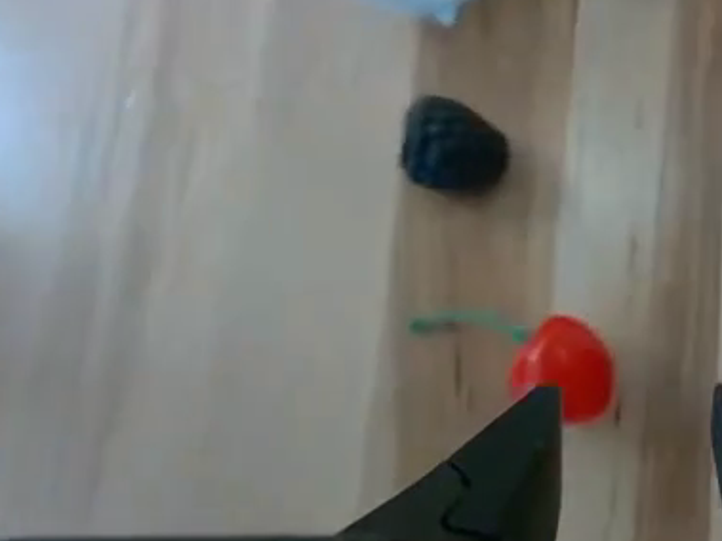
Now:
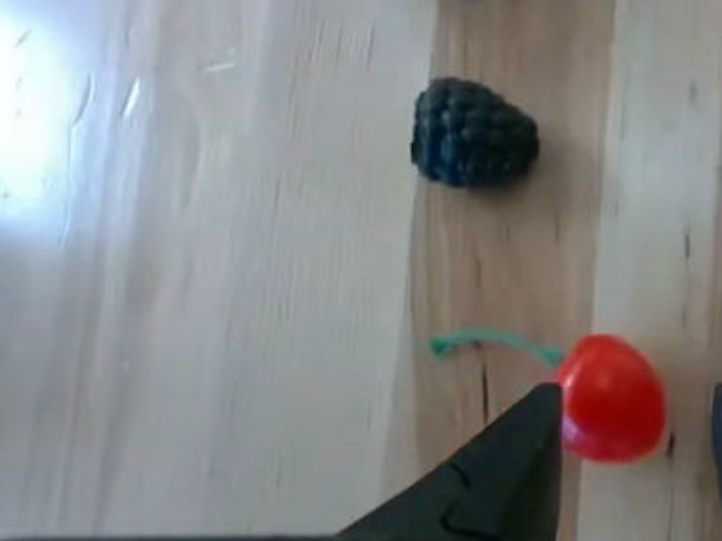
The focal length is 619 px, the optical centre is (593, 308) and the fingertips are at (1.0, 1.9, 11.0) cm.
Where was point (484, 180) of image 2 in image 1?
[463, 184]
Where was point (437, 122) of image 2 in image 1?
[424, 135]
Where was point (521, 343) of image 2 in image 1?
[491, 324]
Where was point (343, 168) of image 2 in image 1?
[333, 170]
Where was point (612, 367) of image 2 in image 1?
[571, 344]
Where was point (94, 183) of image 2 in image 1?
[94, 176]
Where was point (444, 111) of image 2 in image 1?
[431, 126]
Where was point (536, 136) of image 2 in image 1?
[507, 149]
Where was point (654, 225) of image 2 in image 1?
[605, 226]
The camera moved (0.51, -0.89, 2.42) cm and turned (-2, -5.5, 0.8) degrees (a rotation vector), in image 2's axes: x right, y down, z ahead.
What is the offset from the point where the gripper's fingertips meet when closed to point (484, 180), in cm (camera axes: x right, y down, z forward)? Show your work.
In image 1: (463, 184)
Lens distortion: small
Without the rotation = (463, 184) rotated by (2, 5.5, -0.8) degrees = (521, 165)
Disparity in x = 521 - 484 = 37 px
Pixels from centre = 521 - 593 = -72 px
Depth = (focal length * move right - pixels from centre * move ahead) / disparity = (619 * 0.51 - (-72) * 2.42) / 37 = (315.69 - (-174.24)) / 37 = 489.93 / 37 = 13.2 cm
Right of the camera = (x - centre x) * depth / focal length = (484 - 593) * 13.2 / 619 = -2.3 cm
Down from the camera = (y - centre y) * depth / focal length = (180 - 308) * 13.2 / 619 = -2.7 cm
Offset = (right, down, depth) - fingertips = (-2.3, -2.7, 13.2) - (1.0, 1.9, 11.0) = (-3.3, -4.6, 2.2) cm
Between the fingers? no
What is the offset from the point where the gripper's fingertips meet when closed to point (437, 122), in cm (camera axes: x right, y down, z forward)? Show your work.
In image 1: (424, 135)
Lens distortion: small
Without the rotation = (424, 135) rotated by (2, 5.5, -0.8) degrees = (483, 117)
Disparity in x = 483 - 437 = 46 px
Pixels from centre = 483 - 593 = -110 px
Depth = (focal length * move right - pixels from centre * move ahead) / disparity = (619 * 0.51 - (-110) * 2.42) / 46 = (315.69 - (-266.2)) / 46 = 581.89 / 46 = 12.6 cm
Right of the camera = (x - centre x) * depth / focal length = (437 - 593) * 12.6 / 619 = -3.2 cm
Down from the camera = (y - centre y) * depth / focal length = (122 - 308) * 12.6 / 619 = -3.8 cm
Offset = (right, down, depth) - fingertips = (-3.2, -3.8, 12.6) - (1.0, 1.9, 11.0) = (-4.2, -5.7, 1.6) cm
Between the fingers? no
